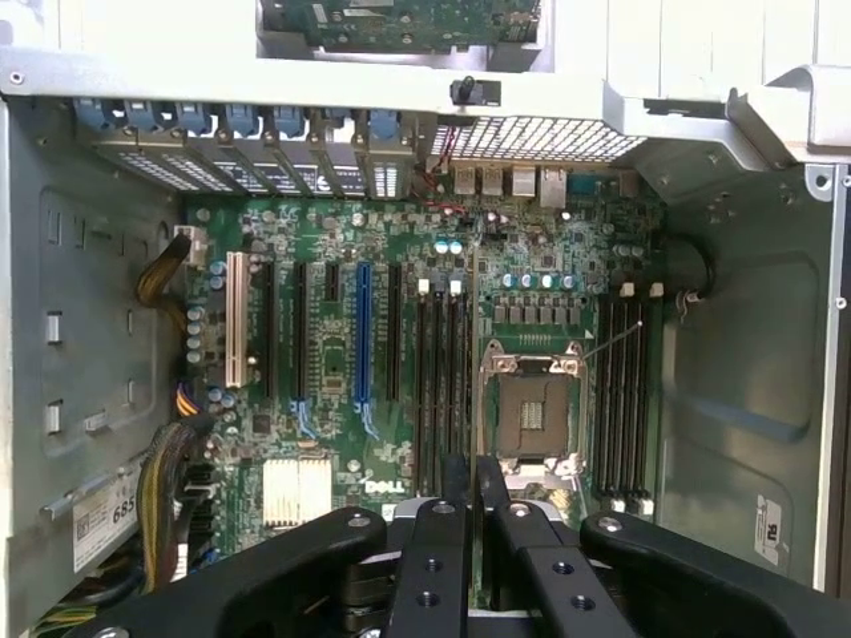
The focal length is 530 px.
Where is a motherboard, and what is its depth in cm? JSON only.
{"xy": [350, 322], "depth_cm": 35.0}
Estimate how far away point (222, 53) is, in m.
0.35
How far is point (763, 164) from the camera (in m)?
0.23
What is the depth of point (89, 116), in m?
0.21
